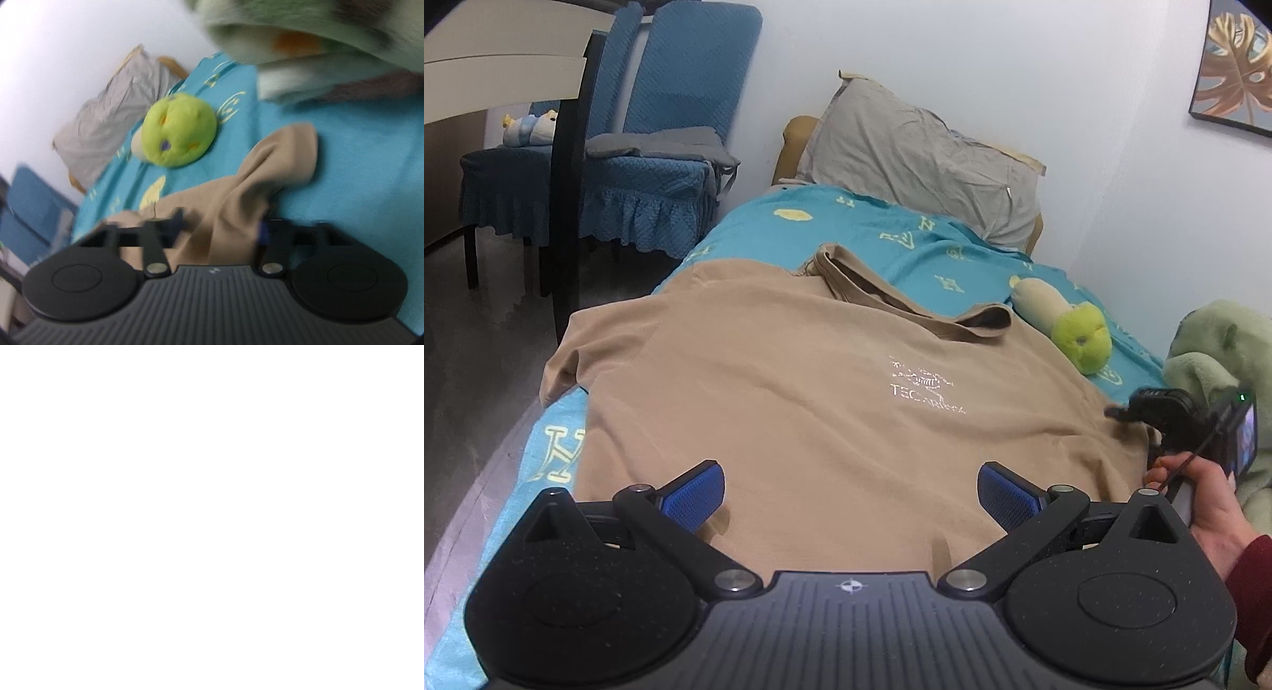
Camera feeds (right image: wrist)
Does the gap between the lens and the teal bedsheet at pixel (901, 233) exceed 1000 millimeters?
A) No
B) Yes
A) No

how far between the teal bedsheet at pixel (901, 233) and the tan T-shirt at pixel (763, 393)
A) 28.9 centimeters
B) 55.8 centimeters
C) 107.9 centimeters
B) 55.8 centimeters

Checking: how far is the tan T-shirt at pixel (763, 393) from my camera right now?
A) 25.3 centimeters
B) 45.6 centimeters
A) 25.3 centimeters

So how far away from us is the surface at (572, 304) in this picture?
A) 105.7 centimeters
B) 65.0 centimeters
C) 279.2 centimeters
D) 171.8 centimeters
B) 65.0 centimeters

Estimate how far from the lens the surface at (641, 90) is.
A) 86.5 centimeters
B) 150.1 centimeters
A) 86.5 centimeters

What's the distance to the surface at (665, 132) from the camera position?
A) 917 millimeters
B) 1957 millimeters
A) 917 millimeters

